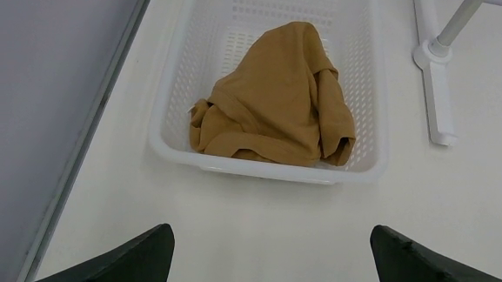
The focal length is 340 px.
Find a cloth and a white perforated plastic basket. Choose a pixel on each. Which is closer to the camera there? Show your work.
Cloth: at (279, 110), depth ≈ 40.5 cm
White perforated plastic basket: at (227, 12), depth ≈ 54.2 cm
Comparison: 40.5 < 54.2
Closer to the camera: cloth
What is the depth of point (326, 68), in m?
0.439
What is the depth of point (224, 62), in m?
0.533
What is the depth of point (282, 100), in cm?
40.9
